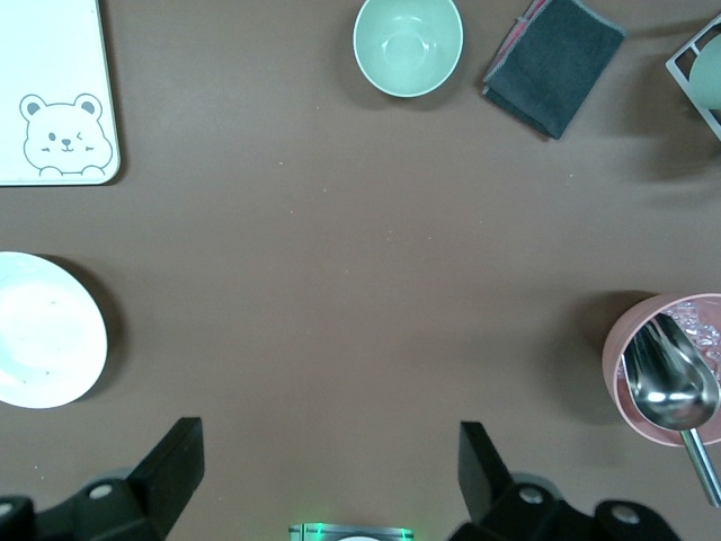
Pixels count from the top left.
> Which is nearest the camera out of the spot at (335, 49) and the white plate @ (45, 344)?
the spot at (335, 49)
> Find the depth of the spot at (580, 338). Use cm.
60.7 cm
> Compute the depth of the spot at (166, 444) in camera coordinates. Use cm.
12.9 cm
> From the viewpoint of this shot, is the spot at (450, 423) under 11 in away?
nope
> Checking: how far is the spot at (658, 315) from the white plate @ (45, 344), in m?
0.834 m
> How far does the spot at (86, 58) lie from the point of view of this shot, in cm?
53.6 cm
